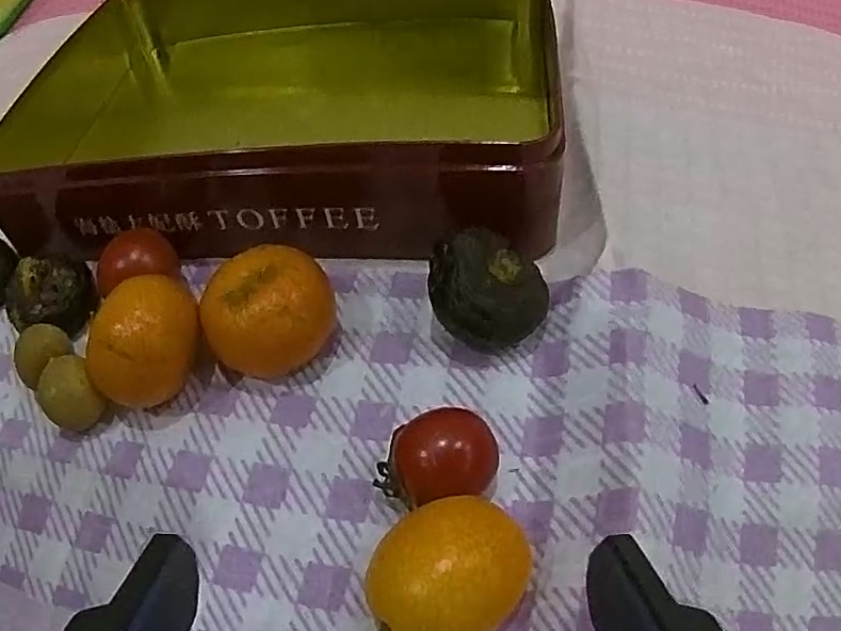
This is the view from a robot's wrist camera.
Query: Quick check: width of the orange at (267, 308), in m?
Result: Around 0.041 m, I'd say.
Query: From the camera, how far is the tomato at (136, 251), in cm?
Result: Roughly 21.8 cm.
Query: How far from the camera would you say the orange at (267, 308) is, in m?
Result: Around 0.190 m.
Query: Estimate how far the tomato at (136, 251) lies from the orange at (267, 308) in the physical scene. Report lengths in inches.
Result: Best guess: 2.6 in.
